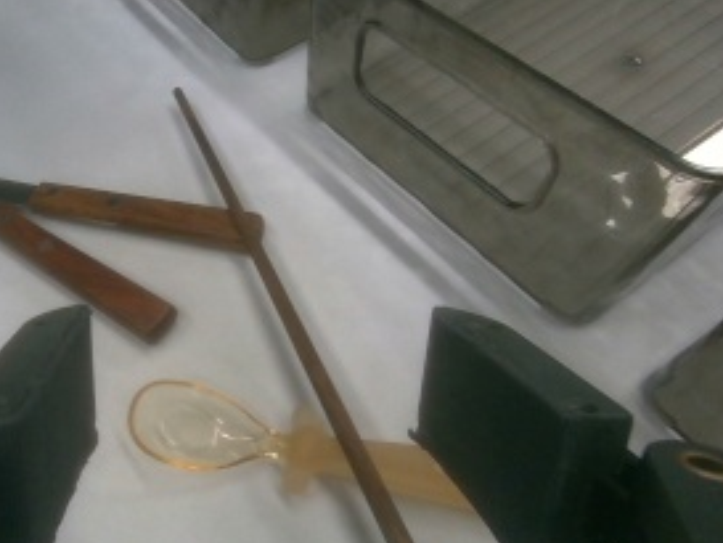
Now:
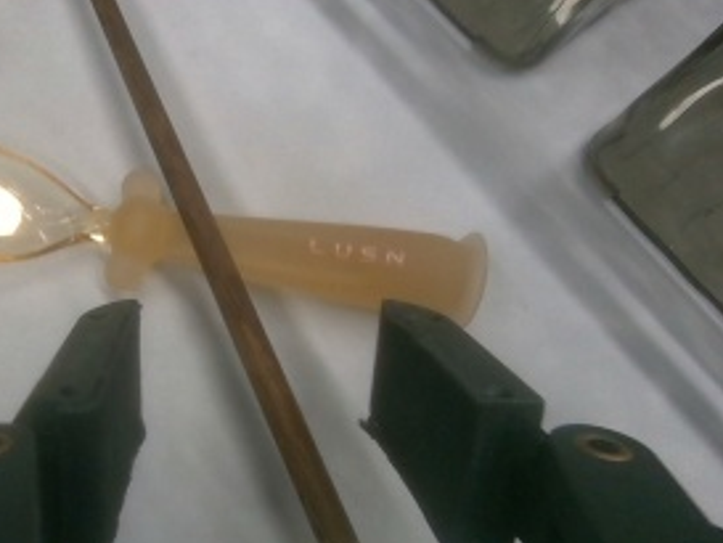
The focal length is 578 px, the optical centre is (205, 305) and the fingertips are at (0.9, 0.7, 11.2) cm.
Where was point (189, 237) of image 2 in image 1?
[345, 456]
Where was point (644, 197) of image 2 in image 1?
[698, 426]
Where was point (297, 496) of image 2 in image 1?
out of view
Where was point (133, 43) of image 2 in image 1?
[293, 309]
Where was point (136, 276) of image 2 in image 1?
[303, 483]
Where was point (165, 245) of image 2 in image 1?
[325, 460]
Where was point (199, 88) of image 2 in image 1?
[340, 340]
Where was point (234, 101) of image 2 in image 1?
[366, 350]
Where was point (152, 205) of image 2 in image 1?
[316, 432]
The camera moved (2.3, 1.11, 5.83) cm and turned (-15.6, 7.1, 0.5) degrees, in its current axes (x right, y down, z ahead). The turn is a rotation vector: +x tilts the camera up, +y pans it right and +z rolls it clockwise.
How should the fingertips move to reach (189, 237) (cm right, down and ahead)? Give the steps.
Same point in image 1: (345, 456)
Lens distortion: small
Corrected for the turn = (345, 456) rotated by (15.6, -7.1, -0.5) degrees = (268, 293)
Disparity in x = 268 - 189 = 79 px
Pixels from centre = 268 - 205 = 63 px
Depth = (focal length * move right - pixels from centre * move ahead) / disparity = (578 * 2.3 - 63 * 5.83) / 79 = (1329.4 - 367.29) / 79 = 962.11 / 79 = 12.2 cm
Right of the camera = (x - centre x) * depth / focal length = (189 - 205) * 12.2 / 578 = -0.3 cm
Down from the camera = (y - centre y) * depth / focal length = (237 - 305) * 12.2 / 578 = -1.4 cm
From the fingertips = (right, down, depth) - fingertips = (-0.3, -1.4, 12.2) - (0.9, 0.7, 11.2) = (-1.2, -2.1, 1.0) cm
Between the fingers? no
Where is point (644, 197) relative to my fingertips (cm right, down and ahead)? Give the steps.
Same point in image 1: (698, 426)
Lens distortion: small
Corrected for the turn = (698, 426) rotated by (15.6, -7.1, -0.5) degrees = (579, 260)
Disparity in x = 579 - 644 = -65 px
Pixels from centre = 579 - 205 = 374 px
Depth = (focal length * move right - pixels from centre * move ahead) / disparity = (578 * 2.3 - 374 * 5.83) / (-65) = (1329.4 - 2180.42) / (-65) = -851.02 / (-65) = 13.1 cm
Right of the camera: about 10.1 cm
Down from the camera: about -2.5 cm
From the fingertips = (right, down, depth) - fingertips = (10.1, -2.5, 13.1) - (0.9, 0.7, 11.2) = (9.2, -3.2, 1.9) cm
Between the fingers? no
